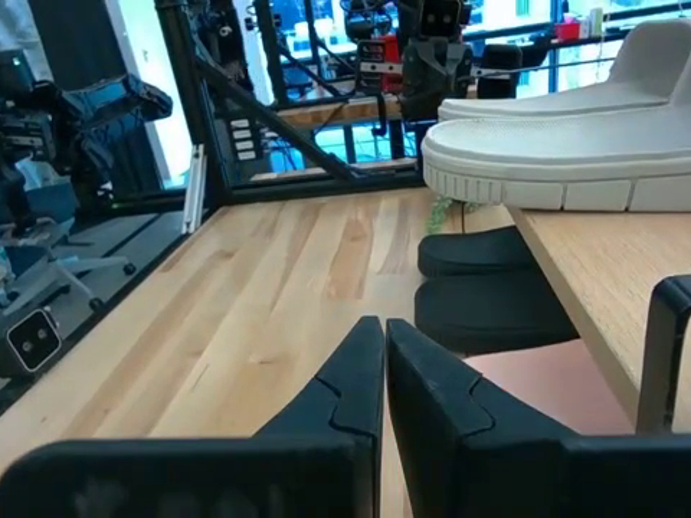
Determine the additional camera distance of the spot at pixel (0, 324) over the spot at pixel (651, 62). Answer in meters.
0.112 m

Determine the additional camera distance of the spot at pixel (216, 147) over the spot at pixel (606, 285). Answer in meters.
0.607 m

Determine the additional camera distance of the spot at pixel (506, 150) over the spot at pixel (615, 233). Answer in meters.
0.032 m

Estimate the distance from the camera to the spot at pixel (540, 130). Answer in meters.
0.240 m

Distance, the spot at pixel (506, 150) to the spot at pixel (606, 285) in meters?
0.085 m

